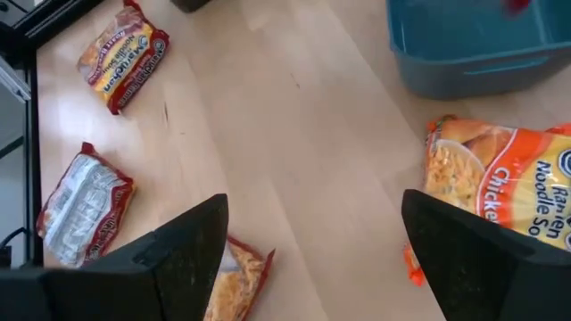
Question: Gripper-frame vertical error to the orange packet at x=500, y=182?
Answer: 2.8cm down

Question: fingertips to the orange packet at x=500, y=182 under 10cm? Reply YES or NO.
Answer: NO

